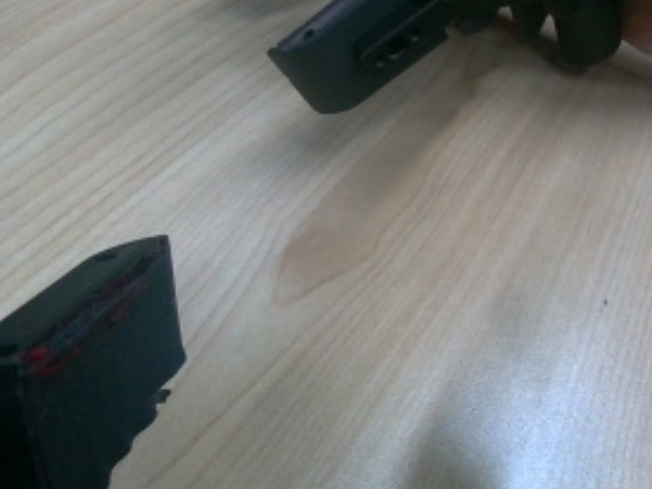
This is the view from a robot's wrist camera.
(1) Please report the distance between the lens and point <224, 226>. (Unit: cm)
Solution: 15.4 cm
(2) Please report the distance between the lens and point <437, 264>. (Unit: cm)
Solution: 15.4 cm
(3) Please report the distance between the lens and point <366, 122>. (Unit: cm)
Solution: 18.7 cm
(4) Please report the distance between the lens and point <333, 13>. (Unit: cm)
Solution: 12.2 cm
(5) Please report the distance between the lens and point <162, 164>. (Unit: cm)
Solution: 16.4 cm
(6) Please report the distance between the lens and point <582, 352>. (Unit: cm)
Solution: 14.2 cm
